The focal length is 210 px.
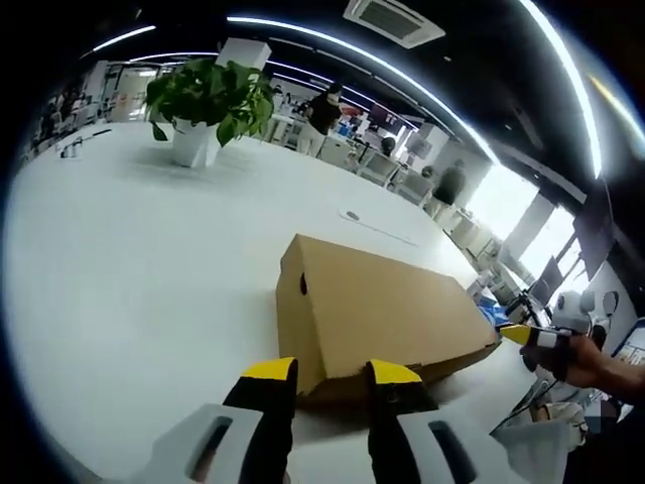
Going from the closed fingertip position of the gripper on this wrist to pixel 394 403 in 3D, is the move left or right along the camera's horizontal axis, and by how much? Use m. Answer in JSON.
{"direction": "right", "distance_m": 0.027}

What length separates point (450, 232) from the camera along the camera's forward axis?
4032mm

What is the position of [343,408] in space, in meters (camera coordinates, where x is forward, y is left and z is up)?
(0.185, -0.012, -0.156)

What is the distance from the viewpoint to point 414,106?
4041 mm

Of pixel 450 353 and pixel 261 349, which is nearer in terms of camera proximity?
pixel 450 353

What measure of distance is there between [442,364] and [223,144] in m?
0.513

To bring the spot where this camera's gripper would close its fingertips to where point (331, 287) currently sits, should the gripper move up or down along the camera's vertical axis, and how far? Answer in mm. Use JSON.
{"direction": "up", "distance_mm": 30}

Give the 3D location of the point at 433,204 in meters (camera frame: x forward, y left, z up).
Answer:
(2.962, -1.590, 0.887)

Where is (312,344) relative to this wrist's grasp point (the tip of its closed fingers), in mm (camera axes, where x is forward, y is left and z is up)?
(3, 9, -2)

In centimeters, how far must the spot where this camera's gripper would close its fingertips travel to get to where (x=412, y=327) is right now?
8.2

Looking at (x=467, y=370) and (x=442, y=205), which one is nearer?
(x=467, y=370)

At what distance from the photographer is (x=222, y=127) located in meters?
0.323

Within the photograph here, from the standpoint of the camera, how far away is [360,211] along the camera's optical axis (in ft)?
2.123

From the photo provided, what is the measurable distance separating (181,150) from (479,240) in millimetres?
5005

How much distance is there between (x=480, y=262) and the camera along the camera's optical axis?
3.722m

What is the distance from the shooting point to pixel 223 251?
0.914 feet

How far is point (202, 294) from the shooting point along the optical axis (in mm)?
213

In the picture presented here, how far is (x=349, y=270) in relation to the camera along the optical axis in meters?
0.193

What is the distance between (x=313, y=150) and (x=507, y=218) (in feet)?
13.369

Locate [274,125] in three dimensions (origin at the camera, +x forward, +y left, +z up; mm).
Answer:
(2551, 834, 1969)

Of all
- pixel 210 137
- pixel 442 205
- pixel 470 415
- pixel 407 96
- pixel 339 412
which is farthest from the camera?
pixel 407 96

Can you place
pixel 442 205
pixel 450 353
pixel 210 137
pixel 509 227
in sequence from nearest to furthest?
1. pixel 450 353
2. pixel 210 137
3. pixel 442 205
4. pixel 509 227

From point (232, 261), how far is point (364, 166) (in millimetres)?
2638

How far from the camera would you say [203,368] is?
0.155 meters

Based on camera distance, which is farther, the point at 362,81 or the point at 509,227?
the point at 362,81

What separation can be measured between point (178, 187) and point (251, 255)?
252 millimetres

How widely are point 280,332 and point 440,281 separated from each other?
0.218 metres
